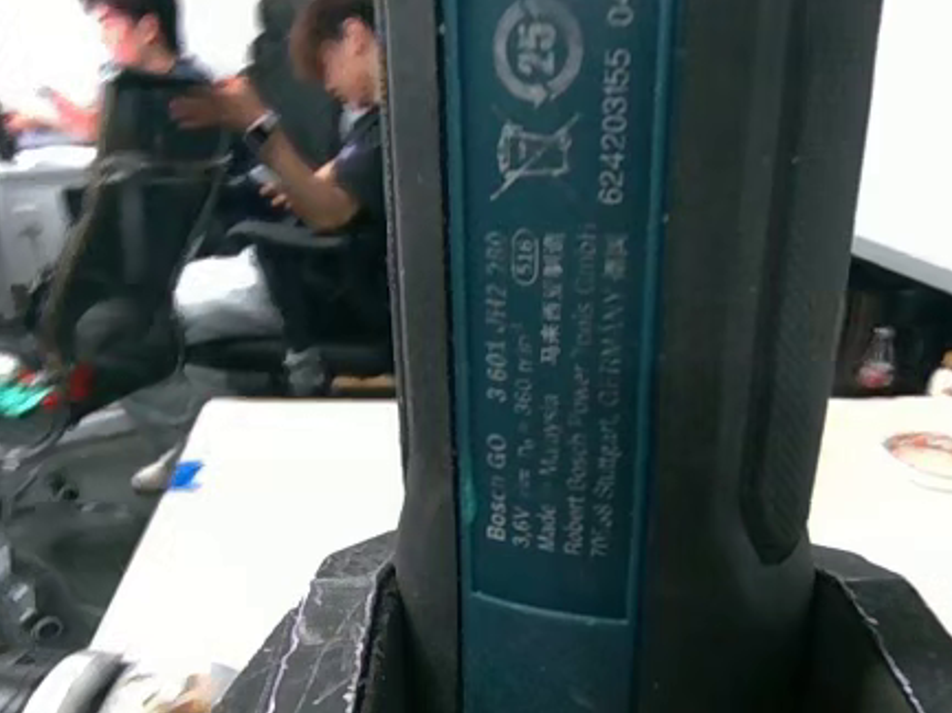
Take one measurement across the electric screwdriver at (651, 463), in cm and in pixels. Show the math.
True size ≈ 3.1 cm
Edge pixels: (407, 463), (814, 463)
Apparent size = 814 - 407 = 407 px
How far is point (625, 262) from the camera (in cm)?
5.8
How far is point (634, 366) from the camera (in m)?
0.060
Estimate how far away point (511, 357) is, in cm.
6.1
